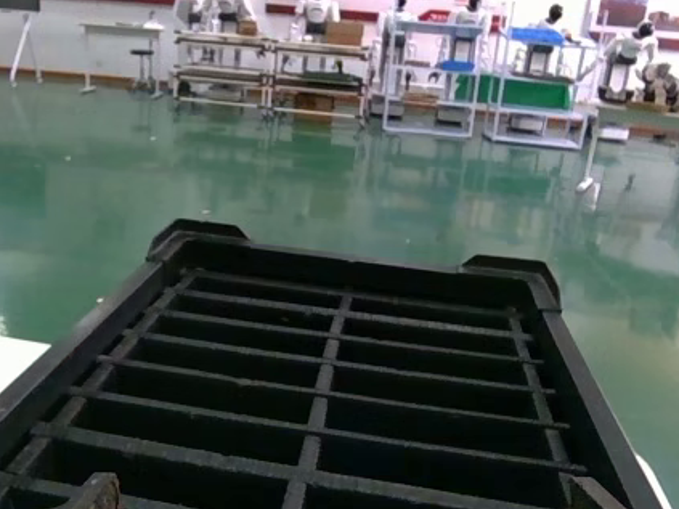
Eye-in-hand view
As the crow flies, the surface at (150, 490) to the surface at (495, 10) is 6.1 metres.
In this image, the depth of the surface at (419, 87) is roughly 5.8 metres.
From the viewpoint of this photo, the surface at (402, 227) is 3.4 metres away.
The range from the camera to the surface at (52, 368) is 0.4 metres.
The camera is separated from the surface at (495, 10) by 5.8 metres.
The surface at (150, 490) appears at a camera distance of 0.3 metres.
